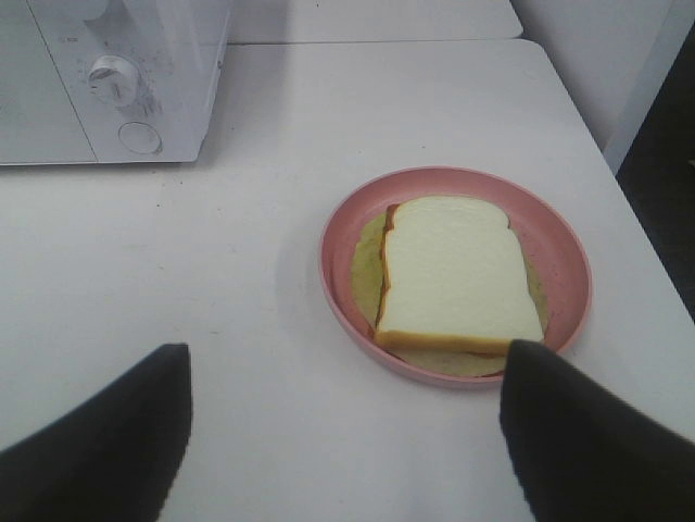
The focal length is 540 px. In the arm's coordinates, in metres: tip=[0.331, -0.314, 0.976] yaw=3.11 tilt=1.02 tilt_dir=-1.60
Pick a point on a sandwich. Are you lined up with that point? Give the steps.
Sandwich: at (463, 278)
Where the gripper would land, going straight down: below the image
Error right in the image ~ 0.086 m
Error up in the image ~ 0.161 m
Image right, in the arm's axes = (cos(yaw), sin(yaw)) = (cos(3.11), sin(3.11)) = (-1.000, 0.032)
Image up, in the arm's axes = (-sin(yaw), cos(yaw)) = (-0.032, -1.000)
Move = error right * image right + error up * image up = 0.086 * (-1.000, 0.032) + 0.161 * (-0.032, -1.000) = (-0.091, -0.158) m
Target = tip + move = (0.331, -0.314) + (-0.091, -0.158) = (0.240, -0.472) m
Length of the move = sqrt((-0.091)**2 + (-0.158)**2) = 0.182 m
Lined up (within 0.02 m)? 0.182 >= 0.02, so no
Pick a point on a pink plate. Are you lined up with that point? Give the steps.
Pink plate: at (560, 234)
Where the gripper would land, going straight down: below the image
Error right in the image ~ 0.180 m
Error up in the image ~ 0.225 m
Image right, in the arm's axes = (cos(yaw), sin(yaw)) = (cos(3.11), sin(3.11)) = (-1.000, 0.032)
Image up, in the arm's axes = (-sin(yaw), cos(yaw)) = (-0.032, -1.000)
Move = error right * image right + error up * image up = 0.180 * (-1.000, 0.032) + 0.225 * (-0.032, -1.000) = (-0.187, -0.219) m
Target = tip + move = (0.331, -0.314) + (-0.187, -0.219) = (0.144, -0.533) m
Length of the move = sqrt((-0.187)**2 + (-0.219)**2) = 0.288 m
Lined up (within 0.02 m)? 0.288 >= 0.02, so no
